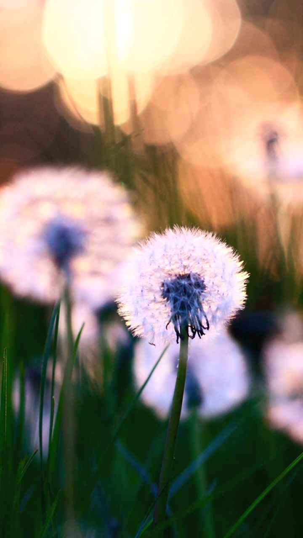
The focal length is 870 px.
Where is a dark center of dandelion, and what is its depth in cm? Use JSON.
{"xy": [186, 304], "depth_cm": 28.9}
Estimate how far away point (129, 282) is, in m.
0.31
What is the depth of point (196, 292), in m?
0.29
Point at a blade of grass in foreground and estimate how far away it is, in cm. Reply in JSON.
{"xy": [42, 400], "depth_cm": 28.6}
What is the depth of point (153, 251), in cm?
30.5
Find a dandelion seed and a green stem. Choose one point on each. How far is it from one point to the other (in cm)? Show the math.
Dandelion seed: pixel (181, 286), depth ≈ 29.3 cm
Green stem: pixel (171, 437), depth ≈ 25.8 cm
Difference across the image ≈ 4.4 cm
Depth difference = 29.3 − 25.8 = 3.5 cm
Straight-line distance = √(difference across the image² + depth difference²) = √(4.4² + 3.5²) = 5.6 cm
